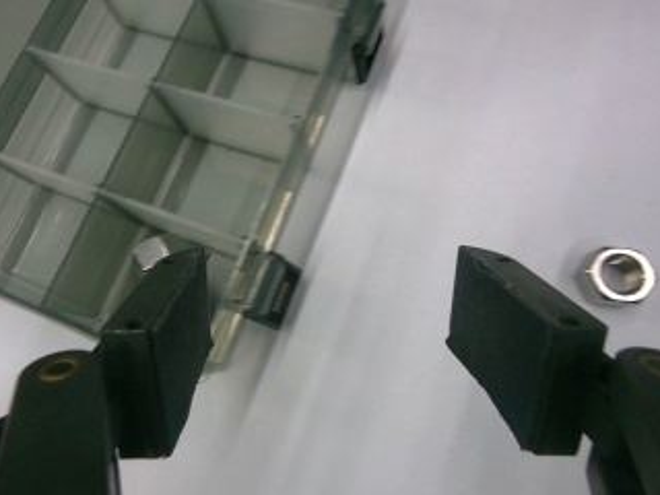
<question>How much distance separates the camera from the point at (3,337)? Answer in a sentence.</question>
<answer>I'd estimate 0.193 metres.</answer>
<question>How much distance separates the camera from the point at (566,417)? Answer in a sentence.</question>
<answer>I'd estimate 0.074 metres.</answer>
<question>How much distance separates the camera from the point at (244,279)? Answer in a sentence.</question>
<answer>I'd estimate 0.154 metres.</answer>
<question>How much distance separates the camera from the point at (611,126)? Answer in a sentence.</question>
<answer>I'd estimate 0.196 metres.</answer>
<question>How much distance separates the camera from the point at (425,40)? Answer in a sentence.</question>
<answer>I'd estimate 0.213 metres.</answer>
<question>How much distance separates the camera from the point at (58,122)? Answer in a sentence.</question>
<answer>I'd estimate 0.216 metres.</answer>
